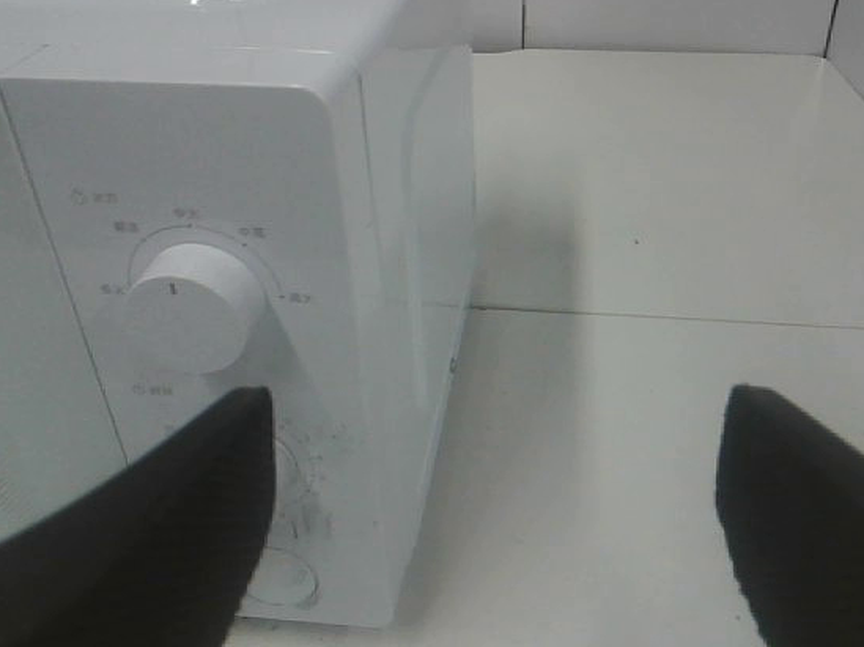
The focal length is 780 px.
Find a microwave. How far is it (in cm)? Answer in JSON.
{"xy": [235, 151], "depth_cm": 22.3}
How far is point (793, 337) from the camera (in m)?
0.530
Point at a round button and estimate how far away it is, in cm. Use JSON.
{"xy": [195, 301], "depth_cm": 22.8}
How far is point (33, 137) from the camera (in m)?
0.226
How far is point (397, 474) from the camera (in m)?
0.319
